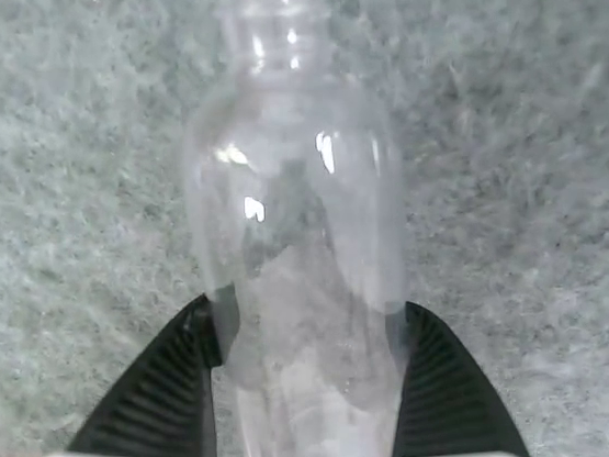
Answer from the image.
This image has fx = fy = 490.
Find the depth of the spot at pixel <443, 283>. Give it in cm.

Estimated at 14.5 centimetres.

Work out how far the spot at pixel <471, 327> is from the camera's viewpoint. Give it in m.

I'd estimate 0.151 metres.

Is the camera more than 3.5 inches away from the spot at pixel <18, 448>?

yes

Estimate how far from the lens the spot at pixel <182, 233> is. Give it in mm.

Its depth is about 148 millimetres.

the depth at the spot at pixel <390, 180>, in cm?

Roughly 12.5 centimetres from the viewpoint.

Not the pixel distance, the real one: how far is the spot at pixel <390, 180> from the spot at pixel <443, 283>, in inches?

Roughly 1.6 inches in a straight line.

